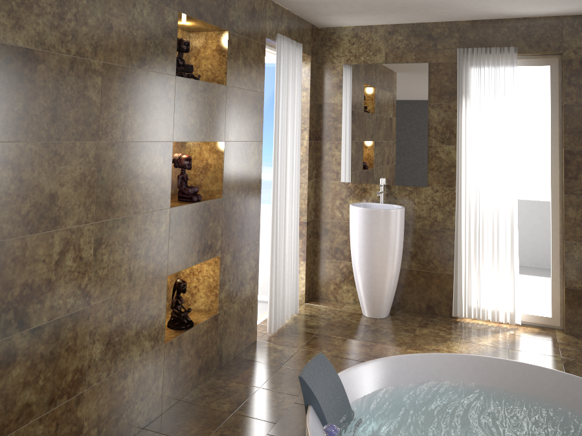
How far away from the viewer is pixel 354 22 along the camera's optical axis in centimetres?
475

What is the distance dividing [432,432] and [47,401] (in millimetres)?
1754

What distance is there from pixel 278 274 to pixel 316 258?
96 cm

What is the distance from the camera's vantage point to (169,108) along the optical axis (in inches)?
116

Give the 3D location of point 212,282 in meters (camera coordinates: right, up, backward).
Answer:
(-0.50, -0.39, -3.69)

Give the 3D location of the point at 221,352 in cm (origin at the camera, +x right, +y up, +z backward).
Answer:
(-44, -82, -379)

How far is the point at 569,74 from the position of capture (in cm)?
435

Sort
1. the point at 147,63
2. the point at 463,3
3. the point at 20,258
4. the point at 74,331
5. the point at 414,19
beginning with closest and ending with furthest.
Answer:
the point at 20,258 < the point at 74,331 < the point at 147,63 < the point at 463,3 < the point at 414,19

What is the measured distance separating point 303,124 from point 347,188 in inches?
27.8

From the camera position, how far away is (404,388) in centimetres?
341

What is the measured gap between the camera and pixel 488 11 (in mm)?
4224

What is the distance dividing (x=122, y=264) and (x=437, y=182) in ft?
9.80

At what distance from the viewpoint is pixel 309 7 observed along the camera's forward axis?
421cm

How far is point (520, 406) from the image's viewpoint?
3.27 m

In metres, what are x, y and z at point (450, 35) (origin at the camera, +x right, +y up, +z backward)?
(1.38, 1.54, -4.62)

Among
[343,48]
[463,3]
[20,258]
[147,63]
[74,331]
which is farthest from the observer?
[343,48]

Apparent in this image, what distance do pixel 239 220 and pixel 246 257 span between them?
304 millimetres

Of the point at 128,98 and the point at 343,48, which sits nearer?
the point at 128,98

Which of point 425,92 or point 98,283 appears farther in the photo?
point 425,92

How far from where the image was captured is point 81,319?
253cm

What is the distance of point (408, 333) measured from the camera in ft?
14.9

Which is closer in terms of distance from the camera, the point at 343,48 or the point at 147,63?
the point at 147,63

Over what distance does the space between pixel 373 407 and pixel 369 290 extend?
1662 mm
